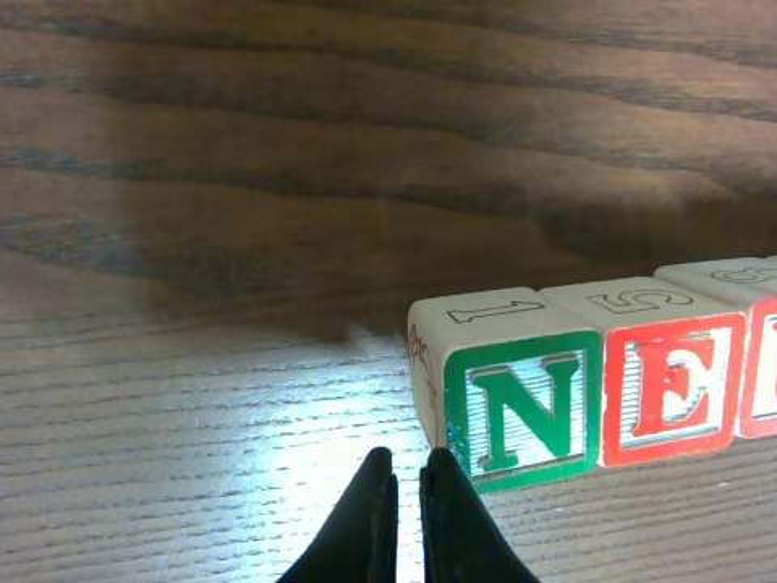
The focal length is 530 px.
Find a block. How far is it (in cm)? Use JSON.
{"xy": [504, 350], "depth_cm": 9.1}
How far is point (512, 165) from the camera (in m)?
0.113
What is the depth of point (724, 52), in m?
0.117
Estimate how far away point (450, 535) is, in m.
0.064
